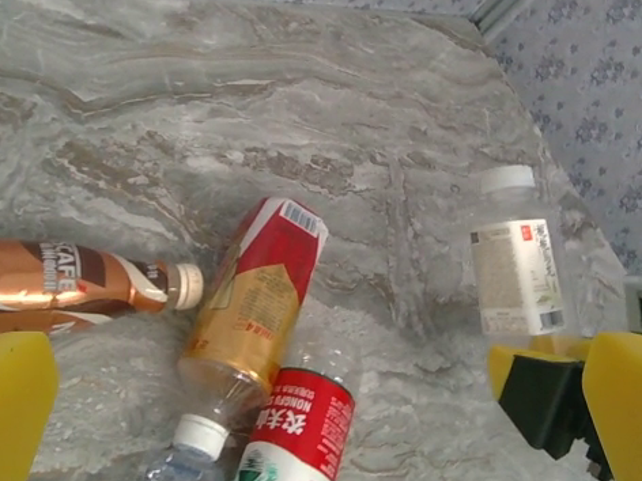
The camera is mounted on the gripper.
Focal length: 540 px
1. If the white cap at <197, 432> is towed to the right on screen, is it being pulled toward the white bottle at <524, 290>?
yes
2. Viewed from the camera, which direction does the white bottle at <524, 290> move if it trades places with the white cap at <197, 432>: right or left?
left
